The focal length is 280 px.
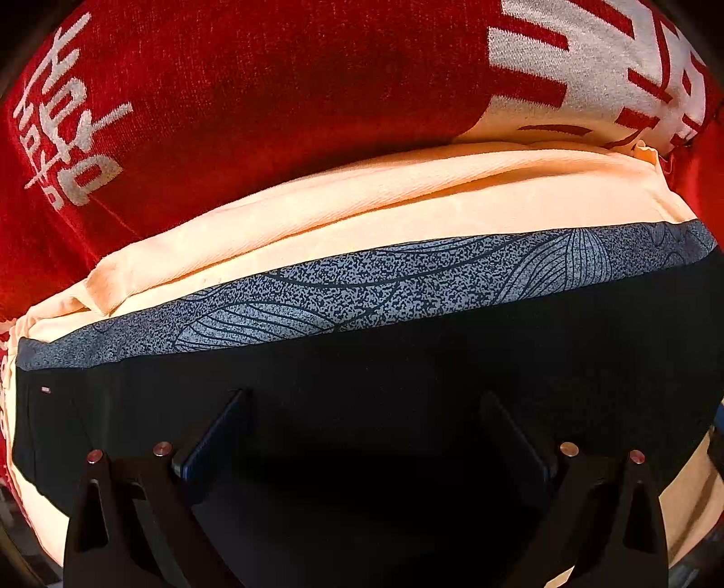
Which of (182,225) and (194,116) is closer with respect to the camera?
(194,116)

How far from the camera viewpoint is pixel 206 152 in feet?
0.357

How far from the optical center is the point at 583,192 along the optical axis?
0.135m

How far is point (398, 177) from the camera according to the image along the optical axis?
5.41 inches

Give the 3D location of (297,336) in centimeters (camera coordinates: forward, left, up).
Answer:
(13.2, 3.2, -1.3)

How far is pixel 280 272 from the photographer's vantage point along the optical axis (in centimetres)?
13.6

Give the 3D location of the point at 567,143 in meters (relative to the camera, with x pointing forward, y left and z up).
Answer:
(0.128, -0.140, 0.114)

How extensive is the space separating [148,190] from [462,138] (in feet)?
0.603

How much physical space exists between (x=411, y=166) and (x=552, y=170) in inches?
3.90

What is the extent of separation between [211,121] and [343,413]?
146 millimetres

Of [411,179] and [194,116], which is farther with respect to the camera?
[411,179]

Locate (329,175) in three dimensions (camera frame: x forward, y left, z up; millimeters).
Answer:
(145, 19, 75)

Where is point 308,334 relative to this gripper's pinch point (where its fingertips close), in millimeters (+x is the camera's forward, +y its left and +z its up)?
(1, 26, 22)

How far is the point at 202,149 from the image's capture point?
106mm

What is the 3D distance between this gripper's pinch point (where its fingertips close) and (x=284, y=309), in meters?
0.052

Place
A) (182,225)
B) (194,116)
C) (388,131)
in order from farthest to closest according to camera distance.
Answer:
(182,225), (388,131), (194,116)

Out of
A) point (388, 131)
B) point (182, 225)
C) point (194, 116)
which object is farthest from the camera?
point (182, 225)

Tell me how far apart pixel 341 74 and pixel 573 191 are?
158mm

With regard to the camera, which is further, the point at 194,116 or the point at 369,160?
the point at 369,160

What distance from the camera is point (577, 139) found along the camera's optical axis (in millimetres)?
125

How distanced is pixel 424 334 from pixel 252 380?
85mm

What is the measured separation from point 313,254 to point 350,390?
70 millimetres

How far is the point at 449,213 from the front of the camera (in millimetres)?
139

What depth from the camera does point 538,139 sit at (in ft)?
0.421

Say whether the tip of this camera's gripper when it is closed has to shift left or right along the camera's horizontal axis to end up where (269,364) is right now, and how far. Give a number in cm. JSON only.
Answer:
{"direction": "left", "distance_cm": 4.6}

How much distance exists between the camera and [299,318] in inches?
5.19
